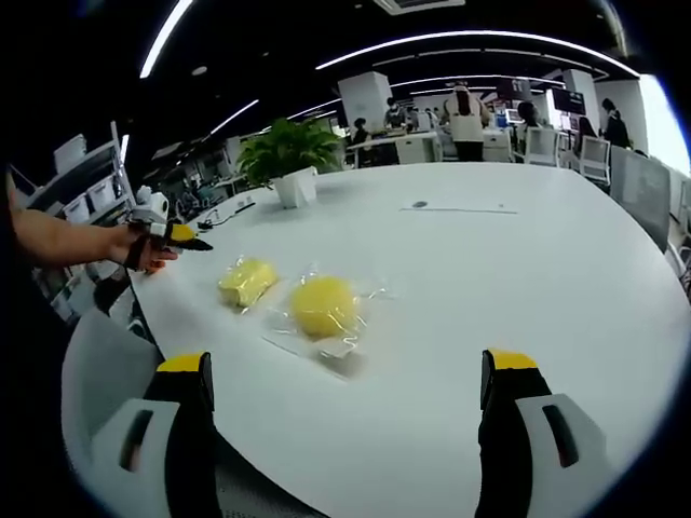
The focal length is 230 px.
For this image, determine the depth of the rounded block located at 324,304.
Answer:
25.6 centimeters
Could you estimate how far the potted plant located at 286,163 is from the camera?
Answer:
70.6 centimeters
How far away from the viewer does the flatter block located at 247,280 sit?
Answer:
35.2 centimeters
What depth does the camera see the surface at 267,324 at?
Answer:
30.6 centimeters
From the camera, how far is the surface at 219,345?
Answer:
28.0 centimeters
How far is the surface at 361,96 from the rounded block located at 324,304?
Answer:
584.9 centimeters
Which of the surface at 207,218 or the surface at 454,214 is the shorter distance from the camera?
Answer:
The surface at 454,214
